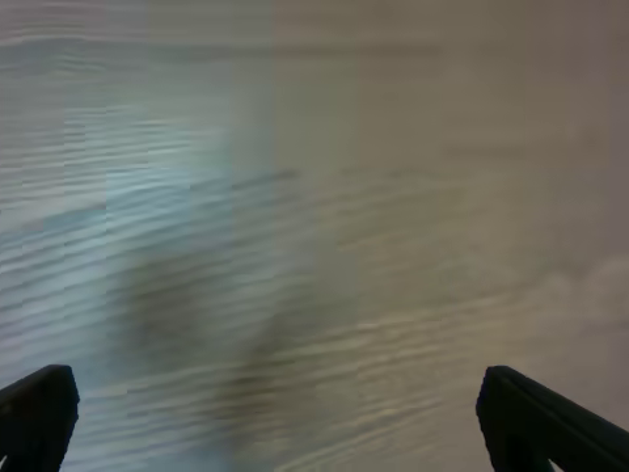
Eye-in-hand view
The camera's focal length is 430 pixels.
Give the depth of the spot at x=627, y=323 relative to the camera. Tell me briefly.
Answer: The camera is separated from the spot at x=627, y=323 by 43.0 centimetres.
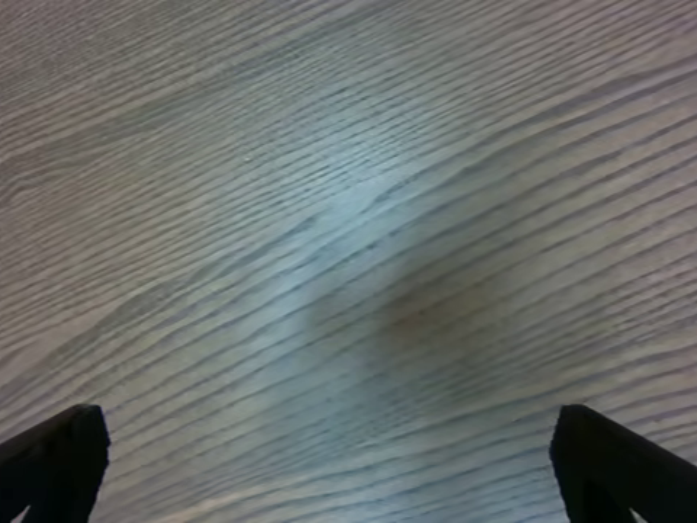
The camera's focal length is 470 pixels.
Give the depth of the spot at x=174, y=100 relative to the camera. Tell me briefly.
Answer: The camera is separated from the spot at x=174, y=100 by 25.1 centimetres.
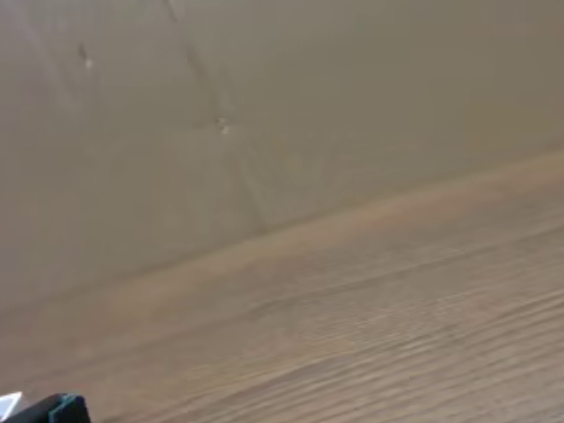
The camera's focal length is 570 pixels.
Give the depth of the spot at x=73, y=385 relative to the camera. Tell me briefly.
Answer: The camera is separated from the spot at x=73, y=385 by 50.8 centimetres.
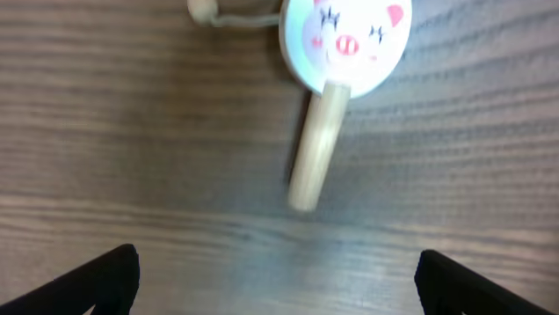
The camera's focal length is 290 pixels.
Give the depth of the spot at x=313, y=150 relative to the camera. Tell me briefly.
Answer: The camera is separated from the spot at x=313, y=150 by 12.3 centimetres.
